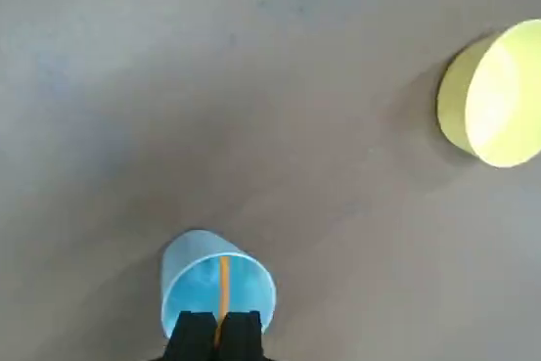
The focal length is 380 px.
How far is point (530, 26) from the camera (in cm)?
30.5
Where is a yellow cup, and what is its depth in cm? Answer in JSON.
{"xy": [502, 97], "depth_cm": 36.2}
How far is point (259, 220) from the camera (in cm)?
32.7
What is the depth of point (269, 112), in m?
0.300
